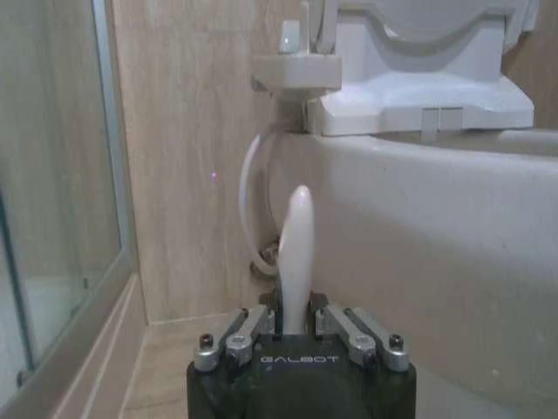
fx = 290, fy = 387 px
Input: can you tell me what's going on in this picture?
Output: a black robot gripper is holding a smooth white rounded object upright in a bathroom, next to a white toilet and a glass shower panel.
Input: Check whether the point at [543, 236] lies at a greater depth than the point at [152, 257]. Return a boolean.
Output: False
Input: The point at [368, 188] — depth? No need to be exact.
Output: About 323 millimeters
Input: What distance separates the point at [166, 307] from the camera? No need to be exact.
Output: About 753 millimeters
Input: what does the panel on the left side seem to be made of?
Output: it looks like clear glass set in a metal-looking frame.
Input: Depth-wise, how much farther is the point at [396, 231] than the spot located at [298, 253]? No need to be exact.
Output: About 120 millimeters
